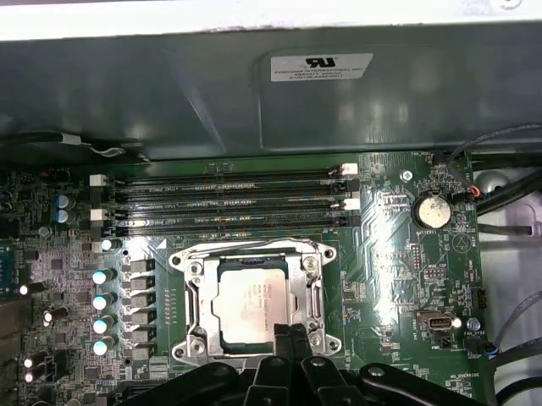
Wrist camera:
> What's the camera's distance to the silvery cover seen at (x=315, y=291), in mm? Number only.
200
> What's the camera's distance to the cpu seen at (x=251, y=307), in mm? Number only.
198
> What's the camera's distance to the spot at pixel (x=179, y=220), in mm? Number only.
208
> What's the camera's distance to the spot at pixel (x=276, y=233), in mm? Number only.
207
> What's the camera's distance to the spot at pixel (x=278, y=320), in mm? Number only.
197
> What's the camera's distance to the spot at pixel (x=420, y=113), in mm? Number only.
150
